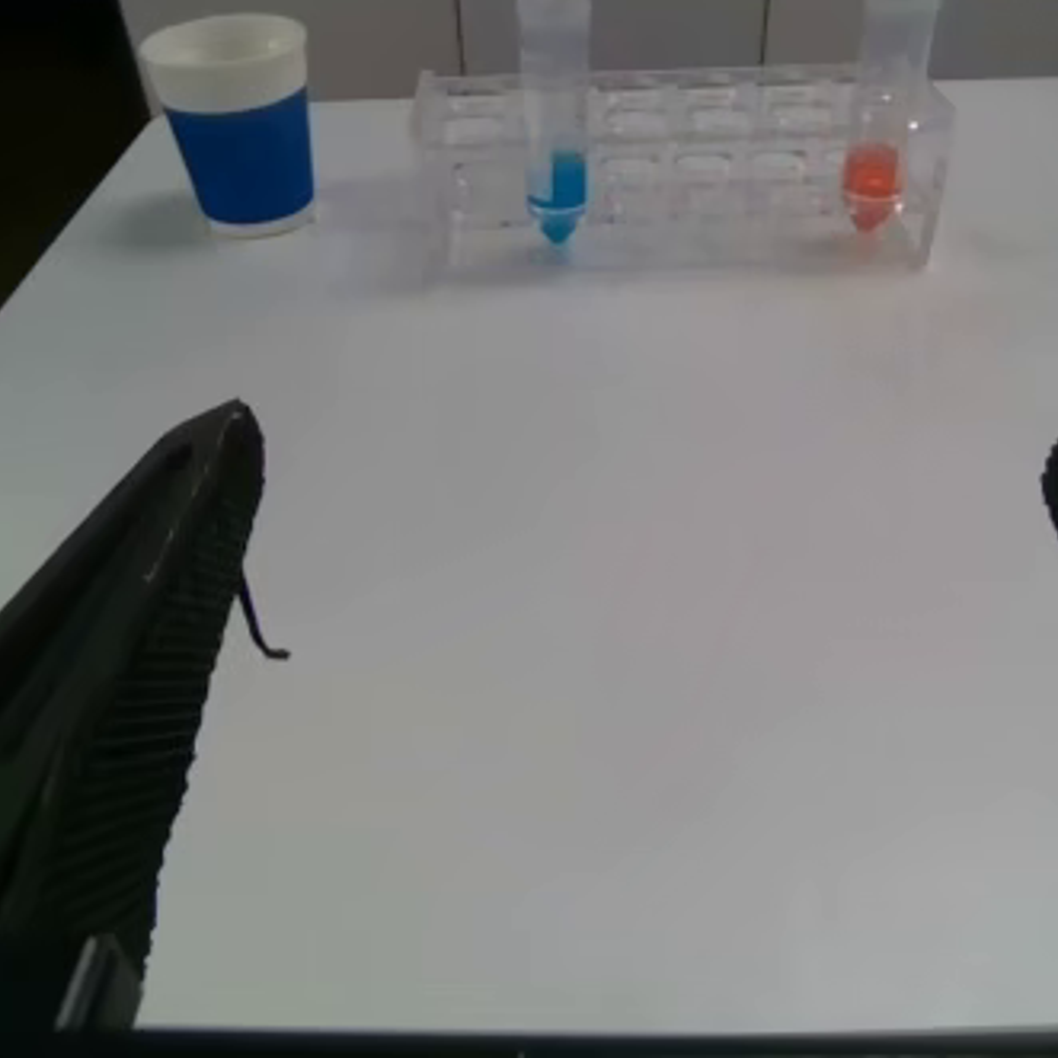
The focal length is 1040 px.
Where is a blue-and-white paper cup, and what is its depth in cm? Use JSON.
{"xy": [231, 135], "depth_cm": 48.8}
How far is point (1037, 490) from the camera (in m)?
0.362
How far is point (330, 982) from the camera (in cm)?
24.3
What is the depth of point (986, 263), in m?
0.485
